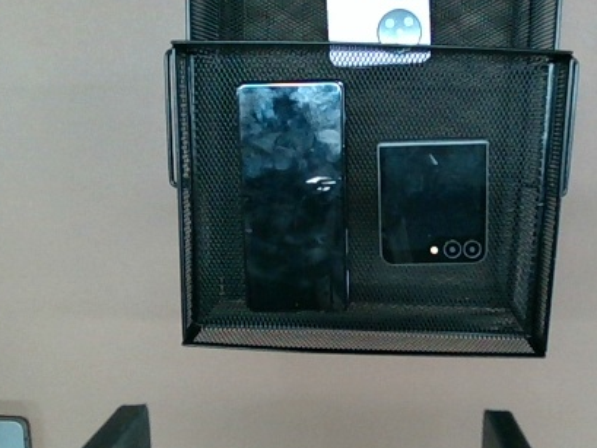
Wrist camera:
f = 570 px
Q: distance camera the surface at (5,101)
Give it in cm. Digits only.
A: 53.8
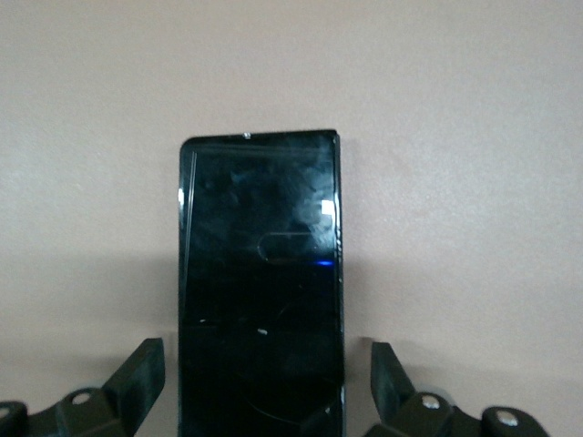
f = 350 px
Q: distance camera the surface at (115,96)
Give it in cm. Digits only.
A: 17.6
